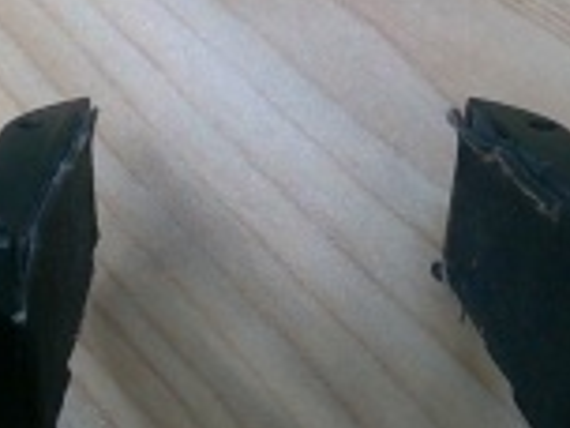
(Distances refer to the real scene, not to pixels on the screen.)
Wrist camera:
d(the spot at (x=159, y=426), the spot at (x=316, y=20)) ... 65 millimeters
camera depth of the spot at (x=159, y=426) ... 105 millimeters
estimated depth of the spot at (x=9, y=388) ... 71 millimeters
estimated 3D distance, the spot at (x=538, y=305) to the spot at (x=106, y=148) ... 68 millimeters
